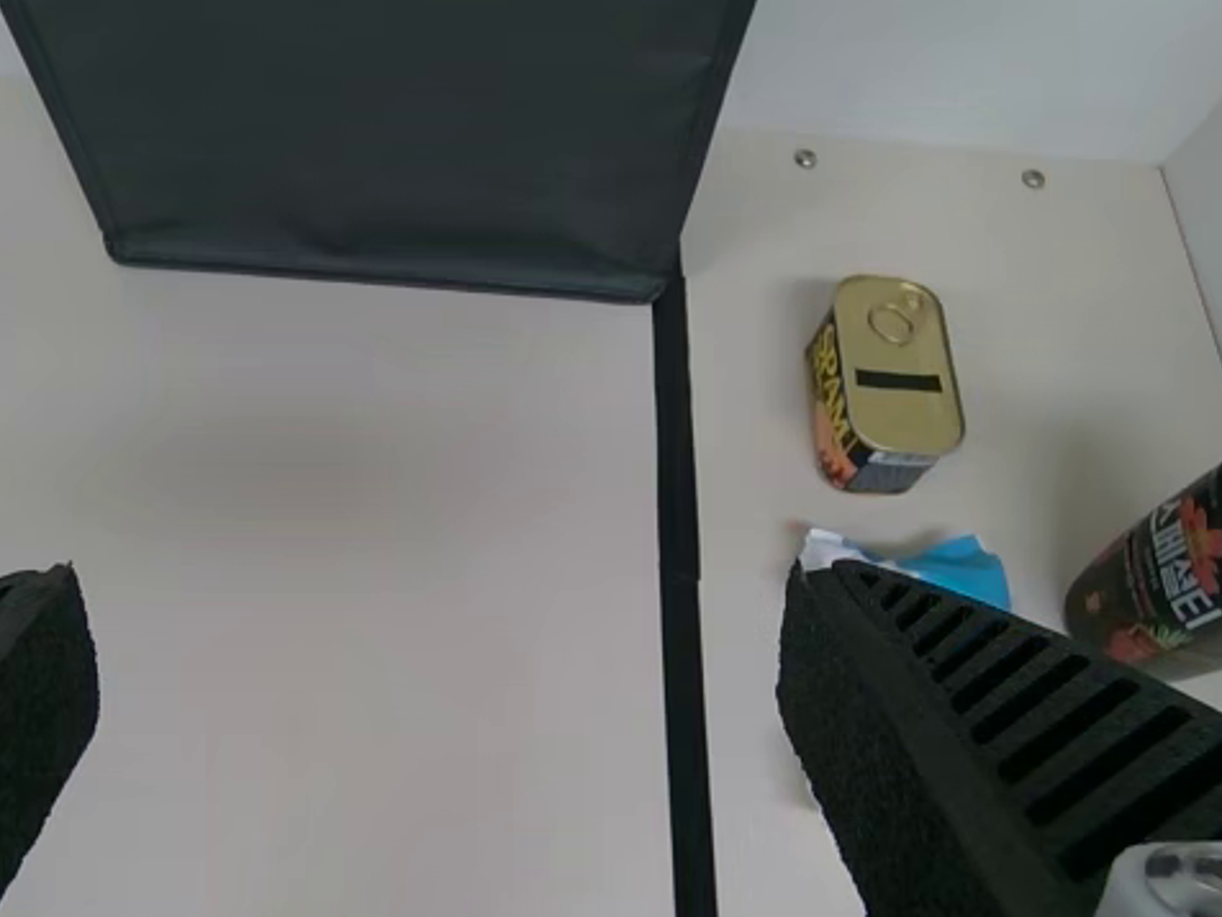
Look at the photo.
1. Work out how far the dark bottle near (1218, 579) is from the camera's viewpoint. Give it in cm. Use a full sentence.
The dark bottle near (1218, 579) sits 38.2 cm from the camera.
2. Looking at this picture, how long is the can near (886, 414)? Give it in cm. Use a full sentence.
The actual length of the can near (886, 414) is close to 10.6 cm.
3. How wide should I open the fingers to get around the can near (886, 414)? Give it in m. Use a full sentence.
The can near (886, 414) is roughly 0.064 m across.
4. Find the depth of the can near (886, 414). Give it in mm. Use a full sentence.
The z-distance from the camera to the can near (886, 414) is 464 mm.
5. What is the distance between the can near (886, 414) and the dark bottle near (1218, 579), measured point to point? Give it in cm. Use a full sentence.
In the real scene, the can near (886, 414) and the dark bottle near (1218, 579) are separated by 14.6 cm, point to point.
